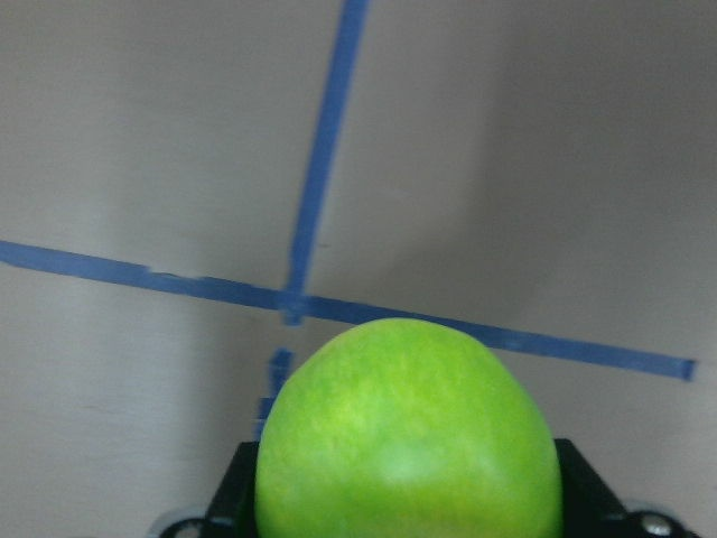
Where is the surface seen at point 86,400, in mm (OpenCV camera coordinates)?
(-135, 64, 251)

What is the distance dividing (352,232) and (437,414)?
0.393 feet

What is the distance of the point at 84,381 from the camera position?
24.9 centimetres

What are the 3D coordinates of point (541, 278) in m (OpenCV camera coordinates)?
(0.083, 0.005, 0.250)

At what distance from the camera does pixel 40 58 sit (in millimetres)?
210

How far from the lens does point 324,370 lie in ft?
0.49

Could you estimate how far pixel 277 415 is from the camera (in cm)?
14.8

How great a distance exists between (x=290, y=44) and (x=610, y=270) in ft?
0.58

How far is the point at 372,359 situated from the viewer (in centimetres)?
14.6

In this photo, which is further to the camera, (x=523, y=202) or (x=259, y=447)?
(x=523, y=202)

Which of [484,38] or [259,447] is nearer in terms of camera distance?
[259,447]

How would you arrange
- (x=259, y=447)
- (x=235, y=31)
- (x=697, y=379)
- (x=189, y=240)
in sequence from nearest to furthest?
(x=259, y=447)
(x=235, y=31)
(x=189, y=240)
(x=697, y=379)

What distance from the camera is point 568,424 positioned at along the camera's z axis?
273 mm

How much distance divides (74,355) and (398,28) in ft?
0.68

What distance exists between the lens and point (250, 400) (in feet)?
0.84

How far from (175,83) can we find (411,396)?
163mm

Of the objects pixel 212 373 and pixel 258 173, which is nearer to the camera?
pixel 258 173

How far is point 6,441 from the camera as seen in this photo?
25.4cm

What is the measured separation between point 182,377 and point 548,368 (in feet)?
0.59

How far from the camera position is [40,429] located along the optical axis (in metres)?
0.25

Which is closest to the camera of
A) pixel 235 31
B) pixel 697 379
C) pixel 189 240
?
pixel 235 31

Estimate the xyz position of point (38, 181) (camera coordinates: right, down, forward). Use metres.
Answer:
(-0.141, -0.037, 0.223)

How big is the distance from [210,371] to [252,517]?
131mm
